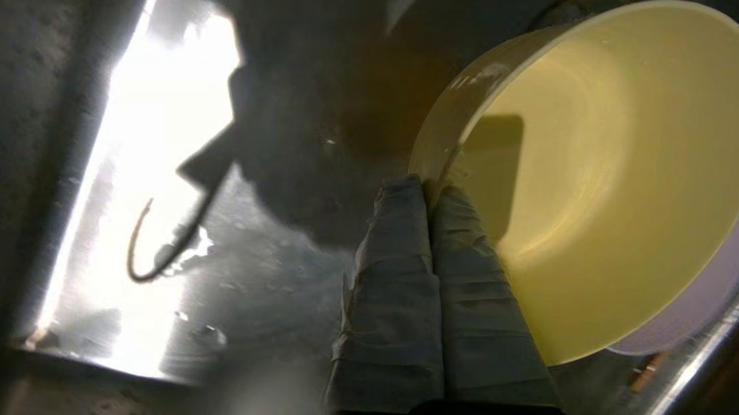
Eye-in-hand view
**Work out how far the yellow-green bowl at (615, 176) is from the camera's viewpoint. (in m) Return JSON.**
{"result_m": 0.183}

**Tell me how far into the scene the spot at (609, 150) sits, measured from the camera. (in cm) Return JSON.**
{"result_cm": 18.0}

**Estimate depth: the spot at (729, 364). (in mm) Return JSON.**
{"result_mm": 346}

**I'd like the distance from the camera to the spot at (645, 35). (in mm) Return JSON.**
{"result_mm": 135}

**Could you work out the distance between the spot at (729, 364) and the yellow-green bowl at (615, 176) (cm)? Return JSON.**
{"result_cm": 29.1}

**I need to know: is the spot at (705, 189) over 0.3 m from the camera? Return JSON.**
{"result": false}

